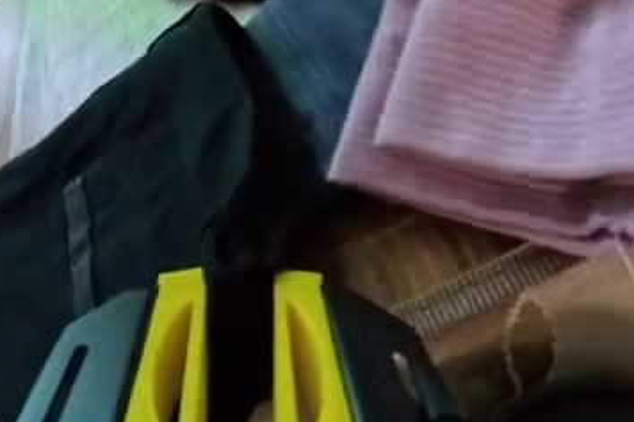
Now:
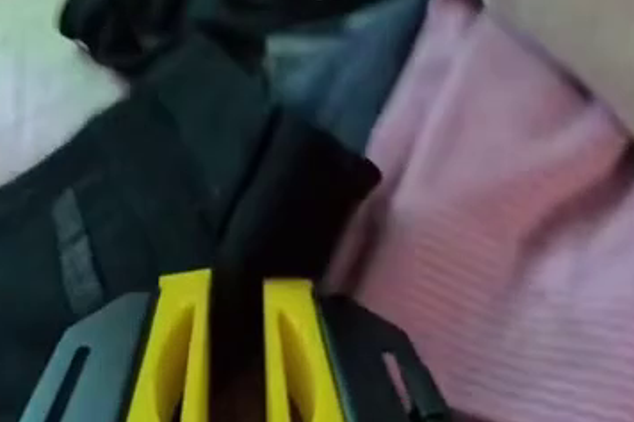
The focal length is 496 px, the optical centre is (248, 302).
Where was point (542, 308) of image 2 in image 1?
[590, 67]
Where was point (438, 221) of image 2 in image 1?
[469, 2]
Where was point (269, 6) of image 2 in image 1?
out of view
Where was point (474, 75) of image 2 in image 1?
out of view
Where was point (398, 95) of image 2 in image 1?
out of view
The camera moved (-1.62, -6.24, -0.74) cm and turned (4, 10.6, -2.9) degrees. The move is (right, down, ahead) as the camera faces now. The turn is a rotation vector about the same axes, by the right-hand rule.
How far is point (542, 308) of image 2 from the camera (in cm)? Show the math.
In image 1: (590, 67)
Lens distortion: too large to triangulate
Estimated depth ~ 15.4 cm
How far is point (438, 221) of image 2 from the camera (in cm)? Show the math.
In image 1: (469, 2)
Lens distortion: too large to triangulate
Estimated depth ~ 17.5 cm
